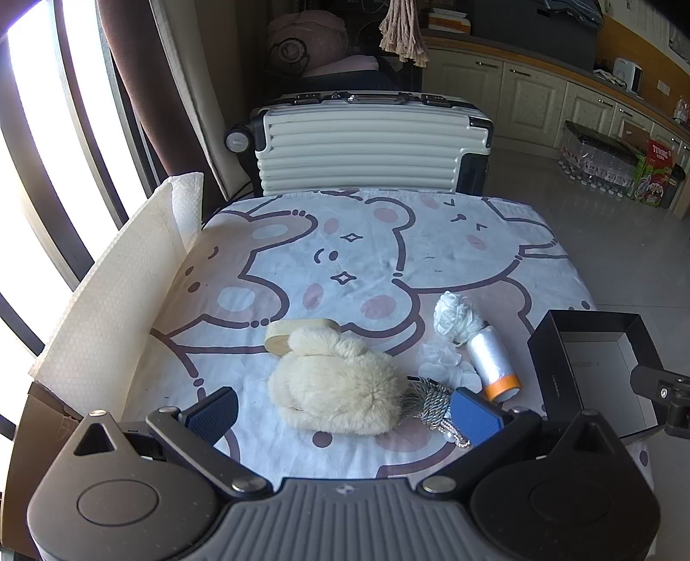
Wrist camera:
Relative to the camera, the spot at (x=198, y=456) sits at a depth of 7cm.
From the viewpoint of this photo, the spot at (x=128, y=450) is 6cm away.
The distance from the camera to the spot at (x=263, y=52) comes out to 60cm.
